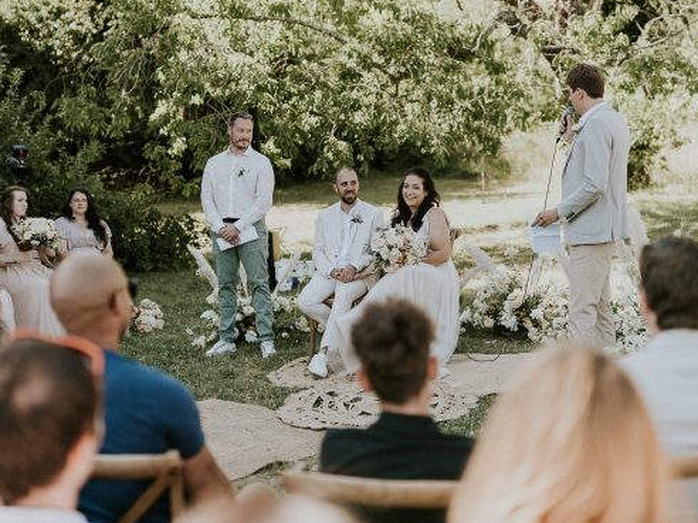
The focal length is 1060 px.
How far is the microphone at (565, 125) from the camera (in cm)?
791.8
